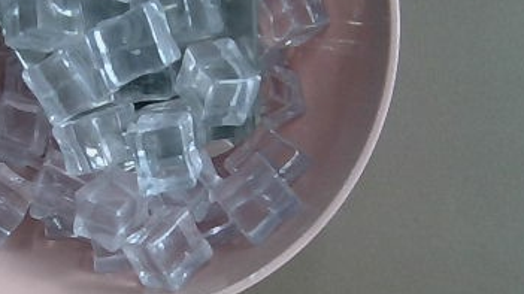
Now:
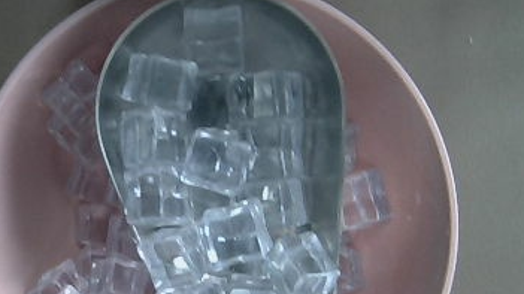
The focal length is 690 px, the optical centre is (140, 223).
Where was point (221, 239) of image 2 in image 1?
[116, 52]
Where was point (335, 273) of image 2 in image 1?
[255, 80]
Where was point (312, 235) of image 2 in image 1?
[229, 41]
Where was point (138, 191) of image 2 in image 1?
[16, 10]
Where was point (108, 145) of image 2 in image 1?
out of view
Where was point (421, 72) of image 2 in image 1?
out of view
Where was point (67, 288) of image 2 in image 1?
out of view
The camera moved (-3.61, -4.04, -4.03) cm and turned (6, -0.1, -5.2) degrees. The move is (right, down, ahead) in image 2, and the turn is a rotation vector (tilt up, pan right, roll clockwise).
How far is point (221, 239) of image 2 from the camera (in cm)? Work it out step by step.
Match in image 1: (116, 52)
Lens distortion: small
Corrected for the turn = (116, 52) rotated by (-6, 0.1, 5.2) degrees = (130, 126)
Parallax in y = 126 - 239 = -113 px
Pixels from centre = 126 - 223 = -97 px
Depth = (focal length * move down - pixels from centre * move ahead) / parallax = (690 * (-4.04) - (-97) * (-4.03)) / (-113) = (-2787.6 - 390.91) / (-113) = -3178.51 / (-113) = 28.1 cm
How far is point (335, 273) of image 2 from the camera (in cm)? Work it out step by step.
Match in image 1: (255, 80)
Lens distortion: small
Corrected for the turn = (255, 80) rotated by (-6, 0.1, 5.2) degrees = (264, 165)
Parallax in y = 165 - 273 = -108 px
Pixels from centre = 165 - 223 = -58 px
Depth = (focal length * move down - pixels from centre * move ahead) / parallax = (690 * (-4.04) - (-58) * (-4.03)) / (-108) = (-2787.6 - 233.74) / (-108) = -3021.34 / (-108) = 28.0 cm
